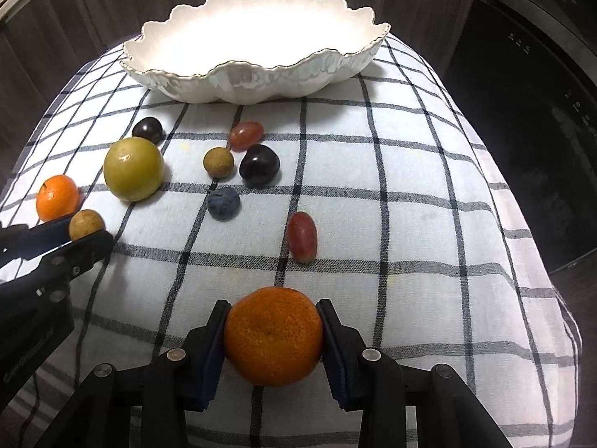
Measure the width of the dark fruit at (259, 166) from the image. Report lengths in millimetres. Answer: Approx. 24 millimetres.
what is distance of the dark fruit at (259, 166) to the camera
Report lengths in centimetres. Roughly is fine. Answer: Approx. 16 centimetres.
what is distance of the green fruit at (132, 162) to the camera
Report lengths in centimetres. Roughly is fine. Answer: Approx. 15 centimetres.
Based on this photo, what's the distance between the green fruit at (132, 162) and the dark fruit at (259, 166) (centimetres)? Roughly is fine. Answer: Approx. 9 centimetres.
